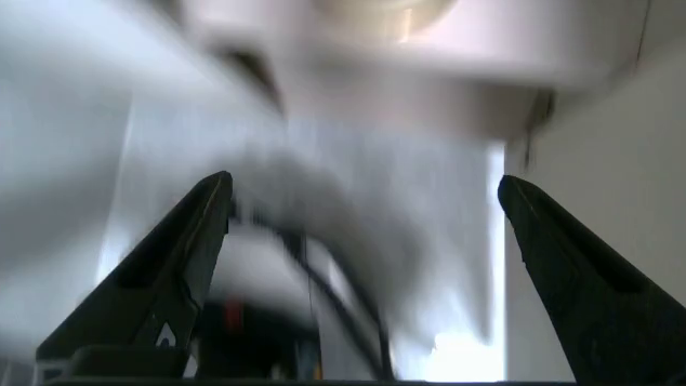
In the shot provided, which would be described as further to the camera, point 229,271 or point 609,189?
point 229,271

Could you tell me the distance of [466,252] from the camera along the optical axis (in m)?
0.69

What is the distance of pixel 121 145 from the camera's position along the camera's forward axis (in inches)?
33.37

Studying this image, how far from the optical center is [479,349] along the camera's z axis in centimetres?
68.9

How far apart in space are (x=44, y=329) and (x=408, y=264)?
2.631 ft

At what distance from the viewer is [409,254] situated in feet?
2.35

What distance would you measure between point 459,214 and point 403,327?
0.25 metres

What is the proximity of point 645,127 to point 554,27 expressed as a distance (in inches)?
4.54

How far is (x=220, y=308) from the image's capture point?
1.746ft

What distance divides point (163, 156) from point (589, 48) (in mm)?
820

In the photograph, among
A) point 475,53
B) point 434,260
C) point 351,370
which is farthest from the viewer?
point 434,260

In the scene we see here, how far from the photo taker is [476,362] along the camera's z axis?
2.259 ft

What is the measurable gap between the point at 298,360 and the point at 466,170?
1.504 ft

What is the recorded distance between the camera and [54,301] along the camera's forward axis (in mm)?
775

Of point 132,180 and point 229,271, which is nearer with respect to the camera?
point 229,271

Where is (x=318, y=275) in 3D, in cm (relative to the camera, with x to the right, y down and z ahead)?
(-3.5, 11.7, 50.5)

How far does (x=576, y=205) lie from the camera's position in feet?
1.34

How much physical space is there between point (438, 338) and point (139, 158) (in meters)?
0.78

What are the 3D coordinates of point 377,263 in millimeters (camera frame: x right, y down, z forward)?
(70, 145, 728)

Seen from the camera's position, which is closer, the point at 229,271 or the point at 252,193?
the point at 229,271

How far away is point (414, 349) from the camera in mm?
710

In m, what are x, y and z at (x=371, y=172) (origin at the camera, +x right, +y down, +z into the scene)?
(0.059, -0.042, 0.727)

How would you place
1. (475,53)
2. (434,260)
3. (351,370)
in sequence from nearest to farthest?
(475,53), (351,370), (434,260)
